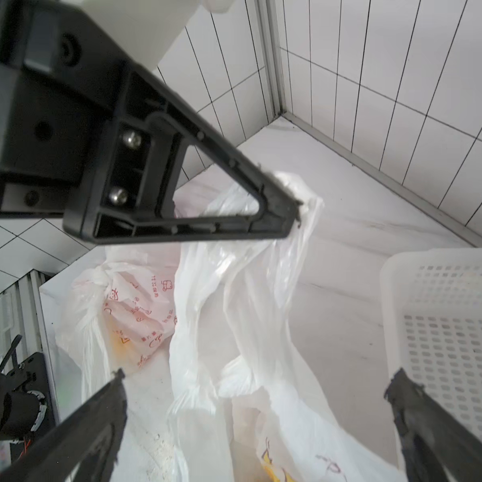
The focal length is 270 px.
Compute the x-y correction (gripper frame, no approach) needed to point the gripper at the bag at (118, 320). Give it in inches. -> 8.1 in left, 7.3 in down.
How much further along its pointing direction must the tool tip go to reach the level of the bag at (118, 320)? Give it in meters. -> 0.241 m.
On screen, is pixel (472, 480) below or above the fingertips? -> Below.
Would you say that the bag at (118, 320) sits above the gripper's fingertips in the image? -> Yes.
